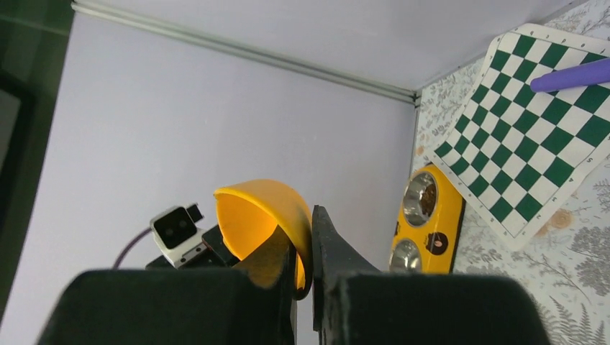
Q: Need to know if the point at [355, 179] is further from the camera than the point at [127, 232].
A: Yes
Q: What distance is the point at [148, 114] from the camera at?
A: Around 79.7cm
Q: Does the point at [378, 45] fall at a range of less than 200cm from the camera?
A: Yes
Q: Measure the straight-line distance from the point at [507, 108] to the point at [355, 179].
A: Around 43.8cm
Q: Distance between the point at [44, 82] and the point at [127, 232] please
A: Around 185.3cm
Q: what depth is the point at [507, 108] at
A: Around 60.3cm
